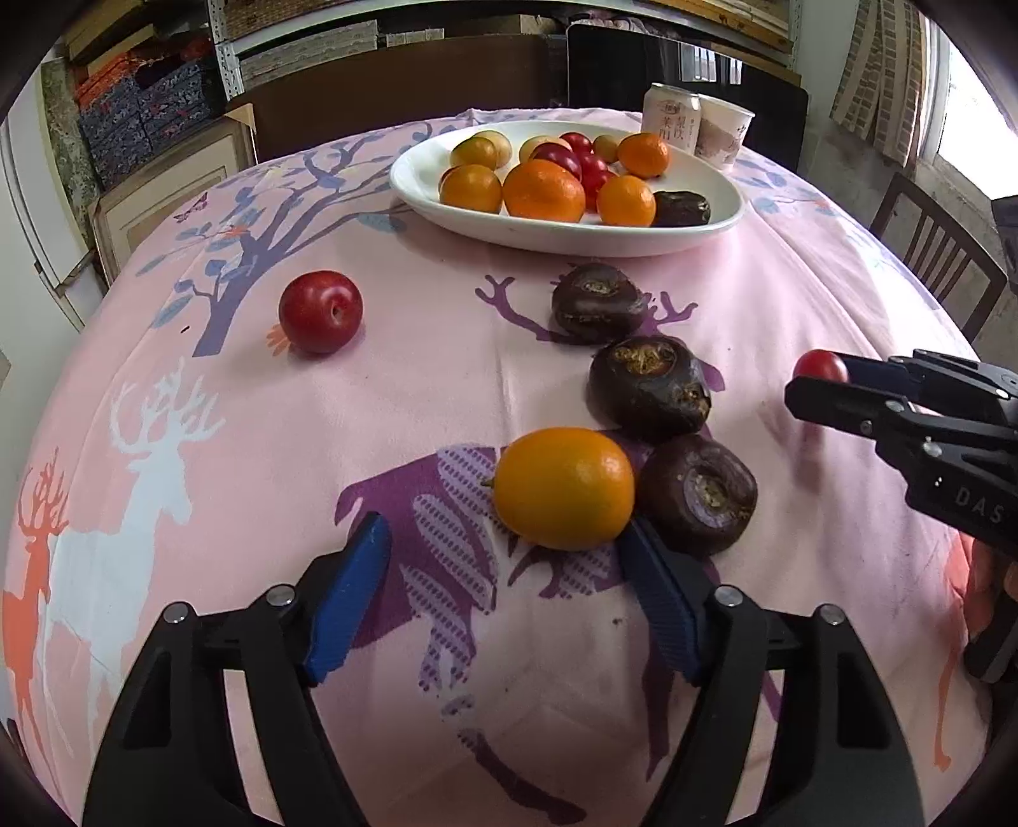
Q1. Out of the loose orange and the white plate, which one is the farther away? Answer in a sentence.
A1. Of the loose orange and the white plate, the one with the larger depth is the white plate.

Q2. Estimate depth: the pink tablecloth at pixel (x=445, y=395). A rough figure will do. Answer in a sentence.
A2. The depth at the pink tablecloth is 15 cm.

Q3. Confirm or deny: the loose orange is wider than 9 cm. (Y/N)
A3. N

